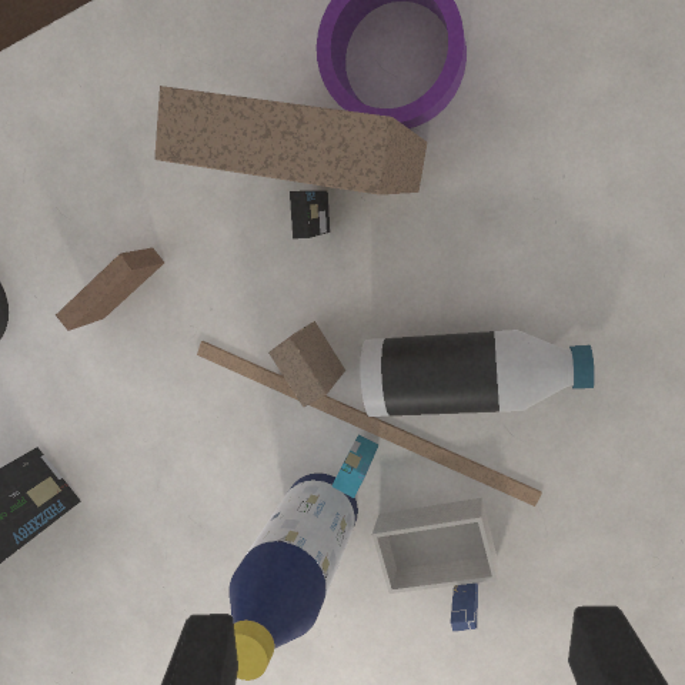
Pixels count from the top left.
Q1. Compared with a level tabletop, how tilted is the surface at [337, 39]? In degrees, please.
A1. 89

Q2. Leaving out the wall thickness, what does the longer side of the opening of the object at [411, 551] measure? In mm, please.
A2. 79

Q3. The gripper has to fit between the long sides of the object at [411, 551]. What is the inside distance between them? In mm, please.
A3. 46

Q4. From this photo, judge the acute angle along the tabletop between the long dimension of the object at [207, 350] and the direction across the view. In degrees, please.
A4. 21

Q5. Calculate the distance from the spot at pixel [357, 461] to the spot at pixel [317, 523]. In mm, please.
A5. 53

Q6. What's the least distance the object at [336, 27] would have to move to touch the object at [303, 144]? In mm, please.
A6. 5

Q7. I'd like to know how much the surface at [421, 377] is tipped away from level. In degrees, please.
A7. 12

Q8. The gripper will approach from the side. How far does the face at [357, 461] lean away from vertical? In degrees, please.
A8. 1

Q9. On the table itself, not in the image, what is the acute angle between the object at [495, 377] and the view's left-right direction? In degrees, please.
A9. 6

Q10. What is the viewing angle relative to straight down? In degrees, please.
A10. 18

